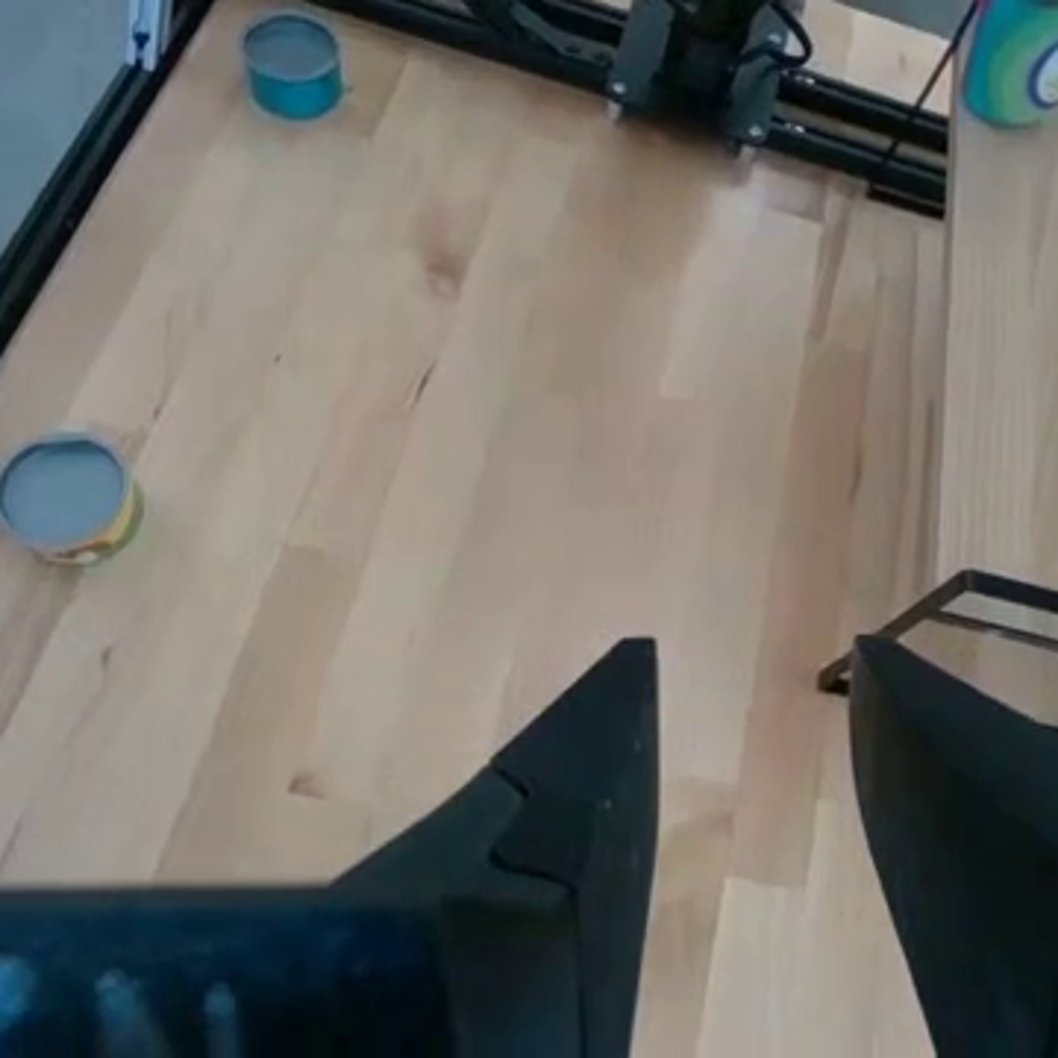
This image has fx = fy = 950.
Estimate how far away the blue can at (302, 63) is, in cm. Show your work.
True span ≈ 6.2 cm
Edge pixels: (247, 76), (339, 56)
Span in the image = √((339 - 247)² + (76 - 56)²) = 94 px
Depth = focal length × true span / span in the image = 950 × 6.2 / 94 = 62.7 cm
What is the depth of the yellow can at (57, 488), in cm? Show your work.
True span ≈ 7.2 cm
Edge pixels: (19, 450), (117, 548)
Span in the image = √((117 - 19)² + (548 - 450)²) = 139 px
Depth = focal length × true span / span in the image = 950 × 7.2 / 139 = 49.2 cm
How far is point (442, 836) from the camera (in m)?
0.062
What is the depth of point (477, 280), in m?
0.634
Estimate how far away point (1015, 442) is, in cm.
48.9
